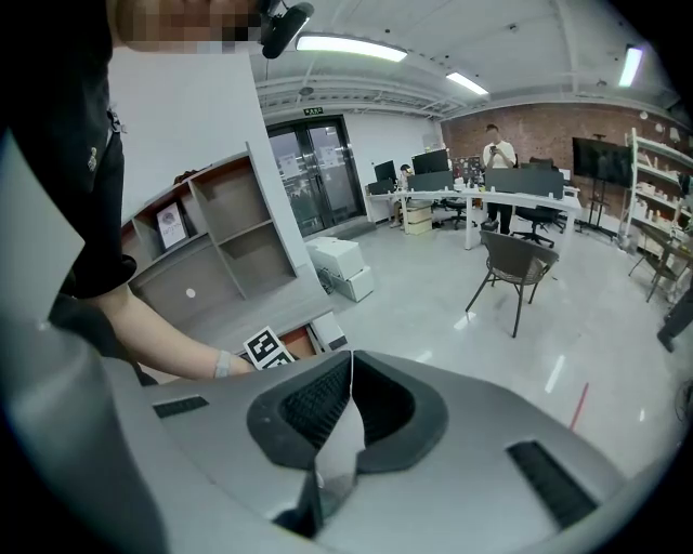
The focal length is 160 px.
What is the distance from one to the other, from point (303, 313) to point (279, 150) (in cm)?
367.6

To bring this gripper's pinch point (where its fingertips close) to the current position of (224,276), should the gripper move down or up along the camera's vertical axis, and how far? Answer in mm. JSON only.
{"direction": "up", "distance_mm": 39}

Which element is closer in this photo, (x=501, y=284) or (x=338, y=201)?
(x=501, y=284)

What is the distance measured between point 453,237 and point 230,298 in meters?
2.981

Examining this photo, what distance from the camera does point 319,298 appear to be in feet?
1.823

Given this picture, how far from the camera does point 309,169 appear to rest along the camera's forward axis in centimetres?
309.8

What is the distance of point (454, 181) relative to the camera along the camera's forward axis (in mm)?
1759

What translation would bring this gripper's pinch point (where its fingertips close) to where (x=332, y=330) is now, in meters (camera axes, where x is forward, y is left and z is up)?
(1.056, 0.114, -0.365)

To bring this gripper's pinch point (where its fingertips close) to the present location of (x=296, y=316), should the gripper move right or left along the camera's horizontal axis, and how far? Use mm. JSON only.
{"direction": "left", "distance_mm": 162}

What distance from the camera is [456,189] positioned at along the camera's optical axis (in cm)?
175.9

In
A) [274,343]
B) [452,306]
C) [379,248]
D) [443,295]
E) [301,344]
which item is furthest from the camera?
[379,248]

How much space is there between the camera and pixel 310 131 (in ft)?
9.122

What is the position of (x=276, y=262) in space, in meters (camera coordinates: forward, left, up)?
(0.808, 0.377, 0.059)

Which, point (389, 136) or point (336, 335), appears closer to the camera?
point (336, 335)

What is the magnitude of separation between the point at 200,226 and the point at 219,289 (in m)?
0.327

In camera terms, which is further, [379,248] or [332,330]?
[379,248]

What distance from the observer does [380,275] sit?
199.6cm

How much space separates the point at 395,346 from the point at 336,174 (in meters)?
3.627

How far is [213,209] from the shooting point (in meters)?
0.592

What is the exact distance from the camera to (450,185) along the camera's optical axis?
1.790 m

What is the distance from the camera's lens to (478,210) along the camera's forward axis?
3327mm

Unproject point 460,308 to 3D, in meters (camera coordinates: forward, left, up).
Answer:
(1.221, -0.944, -0.299)

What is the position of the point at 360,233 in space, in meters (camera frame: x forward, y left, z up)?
(3.687, -0.243, 0.932)

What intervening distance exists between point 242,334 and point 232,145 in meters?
0.803

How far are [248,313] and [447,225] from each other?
11.577ft

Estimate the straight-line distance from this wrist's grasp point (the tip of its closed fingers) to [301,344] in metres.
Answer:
0.541

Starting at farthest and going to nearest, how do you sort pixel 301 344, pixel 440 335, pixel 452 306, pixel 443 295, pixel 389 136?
pixel 389 136
pixel 443 295
pixel 452 306
pixel 440 335
pixel 301 344
